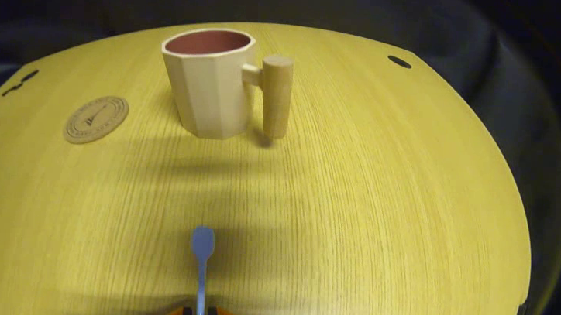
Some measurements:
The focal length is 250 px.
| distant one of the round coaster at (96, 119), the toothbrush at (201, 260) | The round coaster |
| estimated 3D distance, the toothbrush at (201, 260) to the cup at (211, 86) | 5.7 inches |
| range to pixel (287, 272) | 6.2 inches |
